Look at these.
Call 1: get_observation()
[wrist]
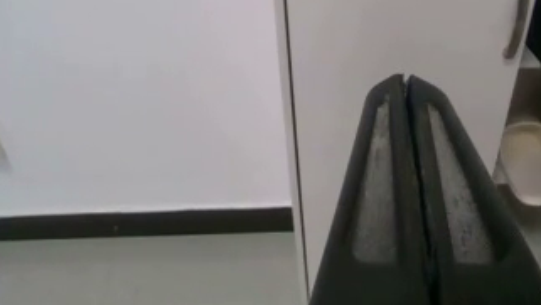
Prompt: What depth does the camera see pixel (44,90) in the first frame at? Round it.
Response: 86 centimetres

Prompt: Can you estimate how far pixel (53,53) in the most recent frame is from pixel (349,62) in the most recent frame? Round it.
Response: 49 centimetres

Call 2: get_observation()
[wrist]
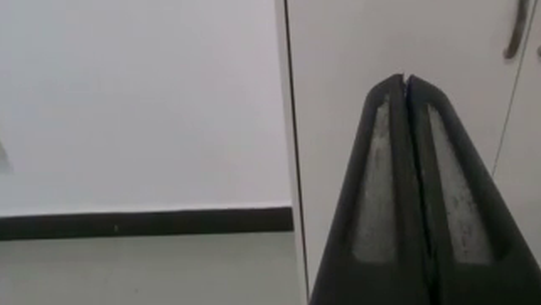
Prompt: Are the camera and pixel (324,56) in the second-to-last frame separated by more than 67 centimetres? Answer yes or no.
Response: no

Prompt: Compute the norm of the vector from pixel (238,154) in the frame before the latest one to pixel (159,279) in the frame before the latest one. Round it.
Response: 27 centimetres

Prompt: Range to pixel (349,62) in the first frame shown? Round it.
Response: 49 centimetres

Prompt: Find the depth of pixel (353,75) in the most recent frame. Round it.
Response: 50 centimetres

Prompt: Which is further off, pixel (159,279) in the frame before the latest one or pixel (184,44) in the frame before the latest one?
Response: pixel (159,279) in the frame before the latest one

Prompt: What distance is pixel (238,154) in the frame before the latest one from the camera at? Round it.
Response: 93 centimetres

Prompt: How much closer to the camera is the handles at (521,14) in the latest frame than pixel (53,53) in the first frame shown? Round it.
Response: 37 centimetres

